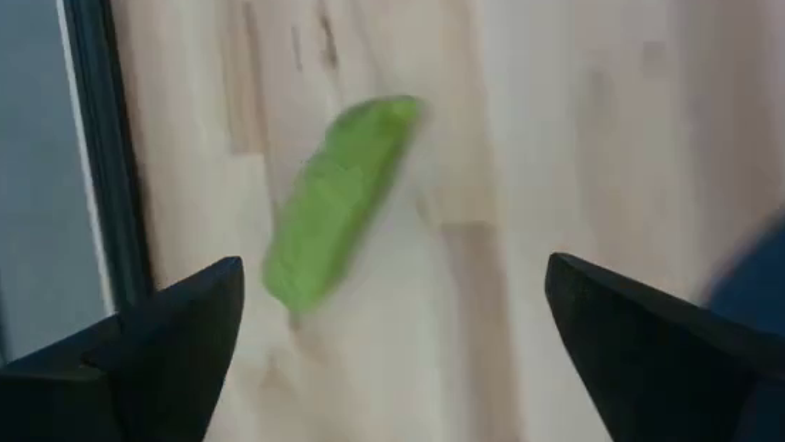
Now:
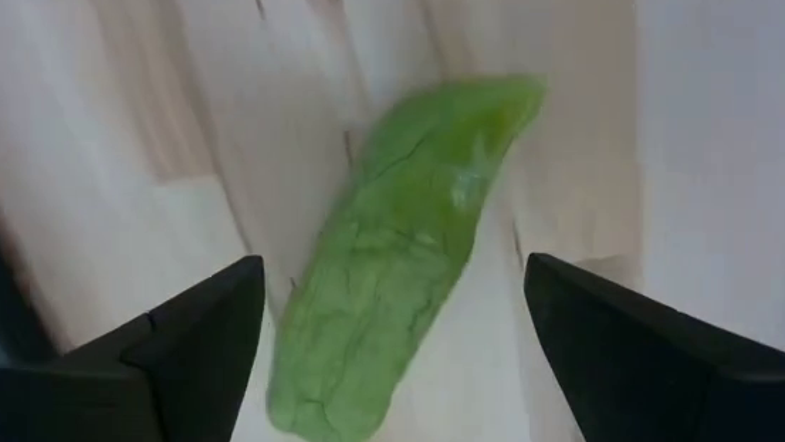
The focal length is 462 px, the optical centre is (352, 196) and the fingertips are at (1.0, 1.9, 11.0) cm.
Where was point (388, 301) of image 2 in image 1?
[329, 201]
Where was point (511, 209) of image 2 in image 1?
[420, 189]
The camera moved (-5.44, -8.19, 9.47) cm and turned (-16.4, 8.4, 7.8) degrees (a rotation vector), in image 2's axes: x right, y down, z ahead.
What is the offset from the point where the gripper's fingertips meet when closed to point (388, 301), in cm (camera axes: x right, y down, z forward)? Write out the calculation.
Same point in image 1: (329, 201)
Lens distortion: small
Without the rotation = (329, 201) rotated by (16.4, -8.4, -7.8) degrees = (249, 73)
Parallax in y = 73 - 301 = -228 px
Pixels from centre = 73 - 196 = -123 px
Depth = (focal length * move down - pixels from centre * move ahead) / parallax = (462 * (-8.19) - (-123) * 9.47) / (-228) = (-3783.78 - (-1164.81)) / (-228) = -2618.97 / (-228) = 11.5 cm
Right of the camera = (x - centre x) * depth / focal length = (388 - 352) * 11.5 / 462 = 0.9 cm
Down from the camera = (y - centre y) * depth / focal length = (301 - 196) * 11.5 / 462 = 2.6 cm
Offset = (right, down, depth) - fingertips = (0.9, 2.6, 11.5) - (1.0, 1.9, 11.0) = (-0.1, 0.7, 0.5) cm
Would the fingertips close on that exact spot? yes
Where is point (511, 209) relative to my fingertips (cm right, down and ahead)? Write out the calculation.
Same point in image 1: (420, 189)
Lens distortion: small
Without the rotation = (420, 189) rotated by (16.4, -8.4, -7.8) degrees = (342, 48)
Parallax in x = 342 - 511 = -169 px
Pixels from centre = 342 - 352 = -10 px
Depth = (focal length * move right - pixels from centre * move ahead) / parallax = (462 * (-5.44) - (-10) * 9.47) / (-169) = (-2513.28 - (-94.7)) / (-169) = -2418.58 / (-169) = 14.3 cm
Right of the camera = (x - centre x) * depth / focal length = (511 - 352) * 14.3 / 462 = 4.9 cm
Down from the camera = (y - centre y) * depth / focal length = (209 - 196) * 14.3 / 462 = 0.4 cm
Offset = (right, down, depth) - fingertips = (4.9, 0.4, 14.3) - (1.0, 1.9, 11.0) = (3.9, -1.5, 3.3) cm
Would the fingertips close on that exact spot? no
